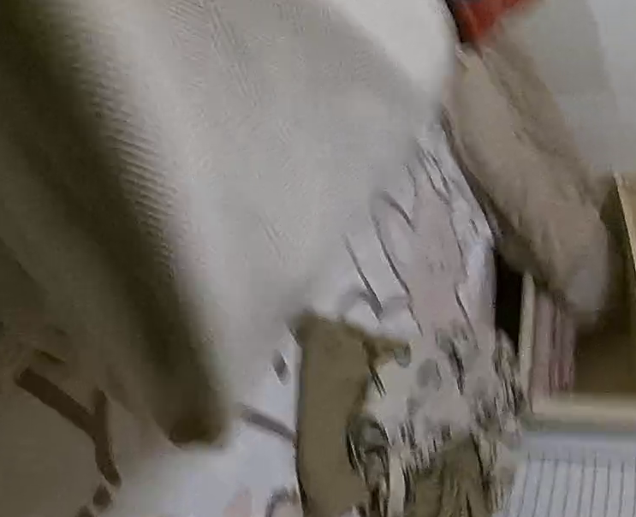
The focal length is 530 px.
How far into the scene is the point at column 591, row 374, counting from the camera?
Looks like 1.034 m.
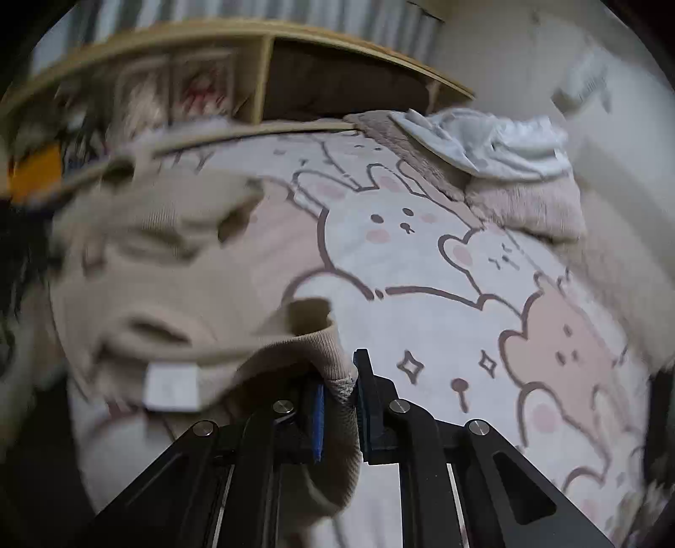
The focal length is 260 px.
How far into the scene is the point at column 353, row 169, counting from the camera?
Looks like 0.513 m.
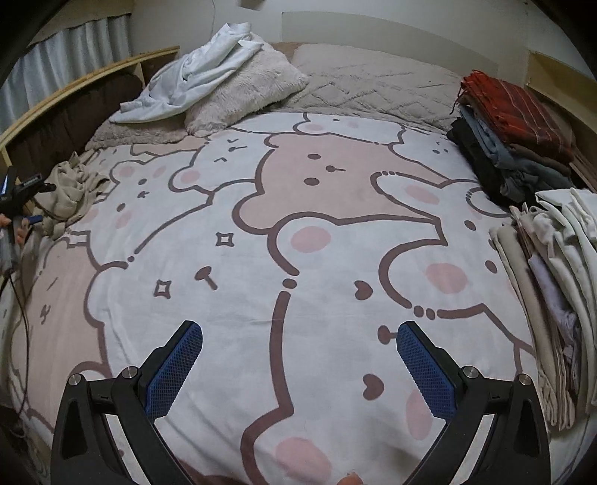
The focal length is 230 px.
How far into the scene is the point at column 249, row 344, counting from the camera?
Looks like 0.194 m.
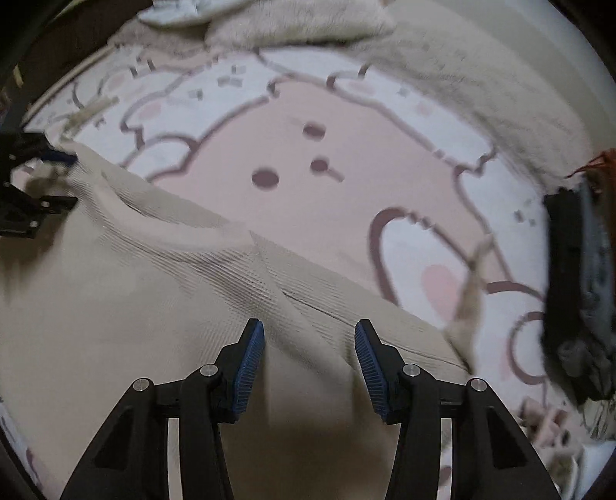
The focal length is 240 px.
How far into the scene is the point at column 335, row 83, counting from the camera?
Looks like 0.273 m.
